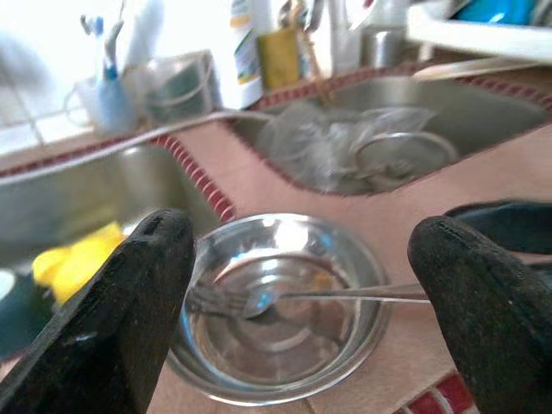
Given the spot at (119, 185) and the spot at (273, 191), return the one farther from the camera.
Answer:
spot at (119, 185)
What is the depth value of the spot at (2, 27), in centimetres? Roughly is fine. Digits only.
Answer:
45
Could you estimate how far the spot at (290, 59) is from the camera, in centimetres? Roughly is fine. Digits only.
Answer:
63
